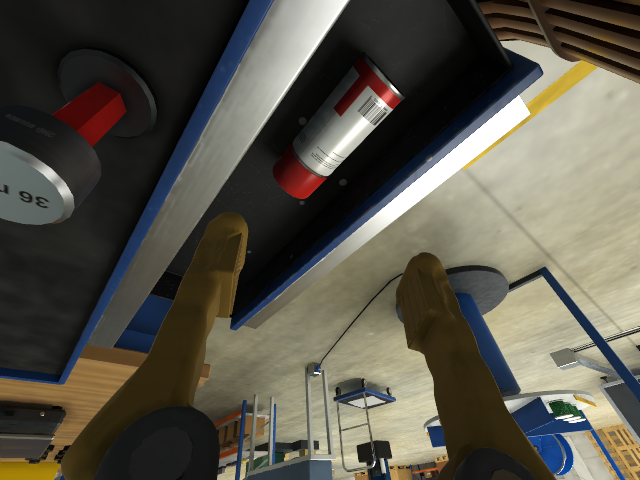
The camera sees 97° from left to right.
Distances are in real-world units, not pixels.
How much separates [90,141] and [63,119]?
0.011 meters

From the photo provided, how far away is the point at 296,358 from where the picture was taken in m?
2.856

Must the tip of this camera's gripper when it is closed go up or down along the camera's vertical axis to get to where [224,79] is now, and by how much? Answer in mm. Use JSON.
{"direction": "up", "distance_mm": 90}

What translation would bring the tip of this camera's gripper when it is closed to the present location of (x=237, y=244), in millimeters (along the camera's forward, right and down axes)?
(-26, -35, -8)

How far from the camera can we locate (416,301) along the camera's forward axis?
11.5 cm

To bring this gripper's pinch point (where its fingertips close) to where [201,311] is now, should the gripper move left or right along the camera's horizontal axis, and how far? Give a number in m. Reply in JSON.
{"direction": "left", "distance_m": 0.036}

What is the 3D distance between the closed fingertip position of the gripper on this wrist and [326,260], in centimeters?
32.7

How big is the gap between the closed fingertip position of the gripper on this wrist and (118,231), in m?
0.181

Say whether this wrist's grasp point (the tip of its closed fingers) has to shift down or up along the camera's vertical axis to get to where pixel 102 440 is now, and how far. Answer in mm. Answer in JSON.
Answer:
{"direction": "down", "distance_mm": 25}

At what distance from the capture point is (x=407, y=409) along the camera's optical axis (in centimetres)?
480.9

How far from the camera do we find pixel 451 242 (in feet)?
5.714

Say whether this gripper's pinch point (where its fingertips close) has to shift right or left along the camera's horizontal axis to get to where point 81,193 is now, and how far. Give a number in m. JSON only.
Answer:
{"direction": "left", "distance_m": 0.091}

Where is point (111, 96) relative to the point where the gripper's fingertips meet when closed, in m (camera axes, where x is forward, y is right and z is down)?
(0.002, -0.104, -0.079)

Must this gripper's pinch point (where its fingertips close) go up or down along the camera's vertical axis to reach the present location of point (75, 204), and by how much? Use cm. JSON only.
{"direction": "up", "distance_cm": 2.3}

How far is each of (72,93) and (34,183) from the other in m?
0.081

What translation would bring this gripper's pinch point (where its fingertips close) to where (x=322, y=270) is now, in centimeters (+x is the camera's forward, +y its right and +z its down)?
(34.5, 0.1, 4.2)

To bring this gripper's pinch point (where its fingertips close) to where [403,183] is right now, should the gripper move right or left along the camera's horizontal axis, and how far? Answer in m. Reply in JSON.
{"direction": "right", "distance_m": 0.103}

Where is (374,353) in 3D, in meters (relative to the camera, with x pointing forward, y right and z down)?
(2.920, 0.564, 1.175)

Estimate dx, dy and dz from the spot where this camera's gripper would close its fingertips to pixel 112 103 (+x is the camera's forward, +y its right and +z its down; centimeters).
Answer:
(0.1, -10.3, -7.6)
